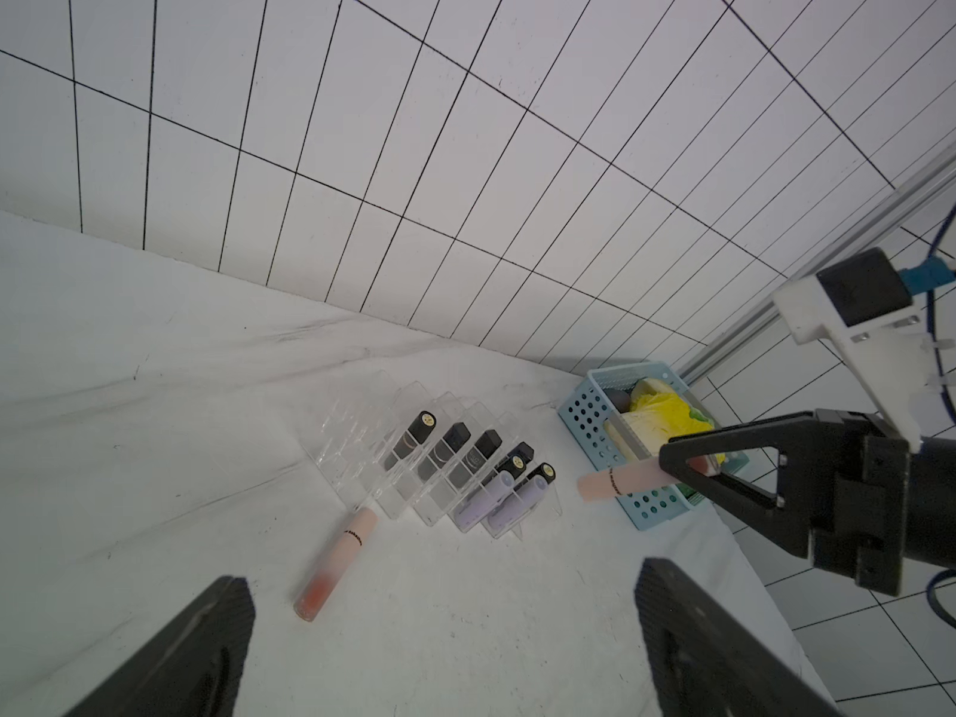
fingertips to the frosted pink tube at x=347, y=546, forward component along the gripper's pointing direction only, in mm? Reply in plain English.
To be level with the frosted pink tube at x=347, y=546, the gripper must still advance 168mm.
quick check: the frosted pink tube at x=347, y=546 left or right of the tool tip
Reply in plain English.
To grasp the frosted pink tube at x=347, y=546, the jaws have to slide left.
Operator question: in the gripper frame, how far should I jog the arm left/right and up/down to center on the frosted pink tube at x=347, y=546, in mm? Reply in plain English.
In gripper coordinates, pointing the fingers straight at the frosted pink tube at x=347, y=546 calls for a shift of 60mm to the left and 189mm down.
